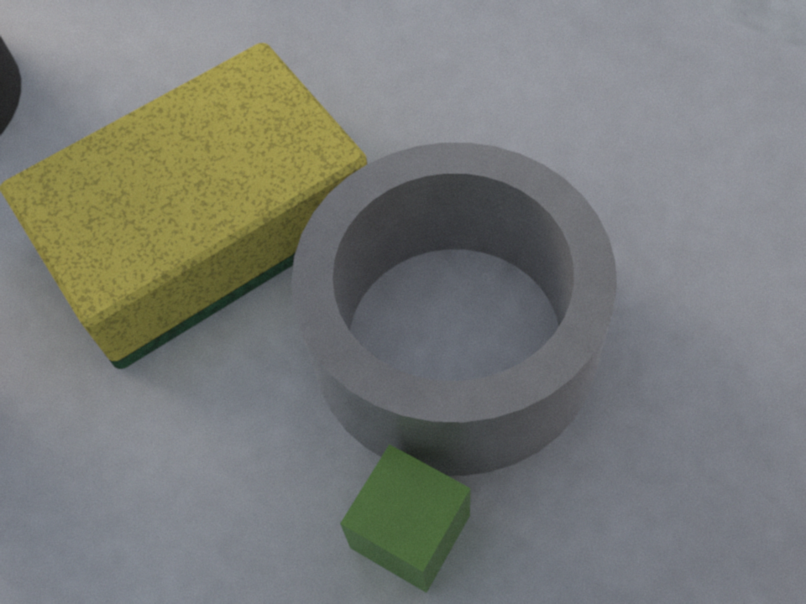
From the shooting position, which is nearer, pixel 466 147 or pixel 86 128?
pixel 466 147

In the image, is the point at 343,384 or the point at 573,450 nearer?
the point at 343,384

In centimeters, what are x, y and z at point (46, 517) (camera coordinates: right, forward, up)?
(-11.9, 32.0, -7.2)

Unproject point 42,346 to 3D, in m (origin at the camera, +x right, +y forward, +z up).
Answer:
(-0.133, 0.351, -0.017)

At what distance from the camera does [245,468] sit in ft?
1.063

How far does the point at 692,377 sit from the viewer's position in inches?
13.02

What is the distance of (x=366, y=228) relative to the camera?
12.79 inches

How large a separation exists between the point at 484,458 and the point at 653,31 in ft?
0.693

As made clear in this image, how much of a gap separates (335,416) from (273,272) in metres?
0.062

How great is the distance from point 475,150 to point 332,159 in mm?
52

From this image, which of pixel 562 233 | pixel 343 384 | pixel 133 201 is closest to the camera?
pixel 343 384

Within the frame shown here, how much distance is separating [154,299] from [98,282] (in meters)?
0.019

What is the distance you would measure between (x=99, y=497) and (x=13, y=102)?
183 millimetres

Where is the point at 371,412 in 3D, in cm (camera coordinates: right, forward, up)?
(-0.9, 28.8, -3.3)

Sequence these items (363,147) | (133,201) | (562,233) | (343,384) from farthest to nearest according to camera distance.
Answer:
(363,147)
(133,201)
(562,233)
(343,384)

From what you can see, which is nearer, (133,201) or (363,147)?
(133,201)

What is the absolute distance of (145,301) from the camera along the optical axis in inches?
12.69

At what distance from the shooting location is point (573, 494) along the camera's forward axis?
1.028 feet

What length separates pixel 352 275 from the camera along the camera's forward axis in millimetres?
333

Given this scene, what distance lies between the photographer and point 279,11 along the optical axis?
0.427 m

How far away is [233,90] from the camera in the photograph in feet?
1.175

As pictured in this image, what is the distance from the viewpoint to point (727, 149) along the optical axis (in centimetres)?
37.7

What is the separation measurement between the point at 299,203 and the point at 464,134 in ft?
0.289
